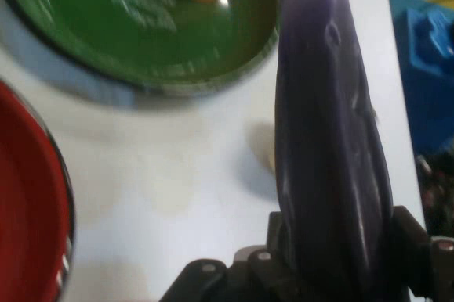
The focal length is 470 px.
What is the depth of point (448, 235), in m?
0.76
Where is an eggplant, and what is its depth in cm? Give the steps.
Location: (333, 184)
Opposite edges: (276, 143), (377, 132)
Span in the image = sqrt((377 - 276)^2 + (143 - 132)^2) = 102 px
True span ≈ 3.6 cm
Depth = focal length * true span / span in the image = 470 * 3.6 / 102 = 16.6 cm
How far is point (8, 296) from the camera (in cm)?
25.7
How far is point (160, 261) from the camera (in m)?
0.31
